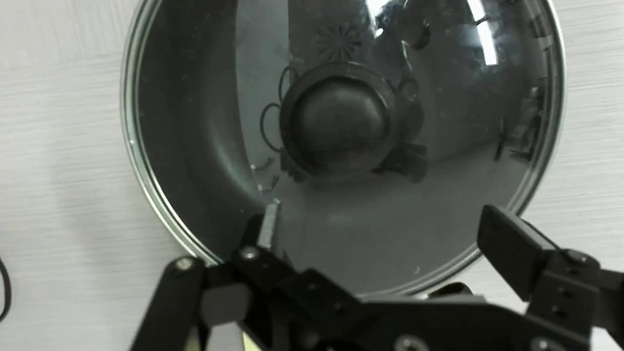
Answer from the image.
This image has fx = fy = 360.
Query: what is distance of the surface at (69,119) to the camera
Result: Looks like 0.34 m.
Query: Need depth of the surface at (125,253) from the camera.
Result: 0.37 m or so.
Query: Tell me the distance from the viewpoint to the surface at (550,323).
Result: About 0.08 m from the camera.
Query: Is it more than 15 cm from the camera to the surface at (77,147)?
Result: yes
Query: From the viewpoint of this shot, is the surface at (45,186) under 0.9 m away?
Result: yes
